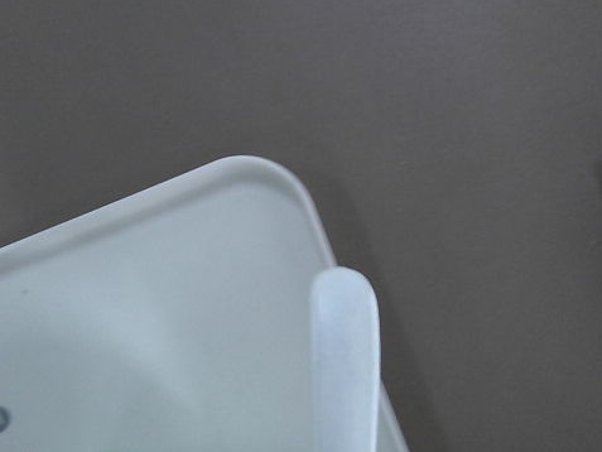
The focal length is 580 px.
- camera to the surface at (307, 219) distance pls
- That's 26.9 cm.
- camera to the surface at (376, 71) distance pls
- That's 26.6 cm.
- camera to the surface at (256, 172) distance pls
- That's 27.1 cm.
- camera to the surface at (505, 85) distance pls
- That's 25.8 cm.
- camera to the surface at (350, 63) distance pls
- That's 26.8 cm.
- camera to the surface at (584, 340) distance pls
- That's 24.9 cm.
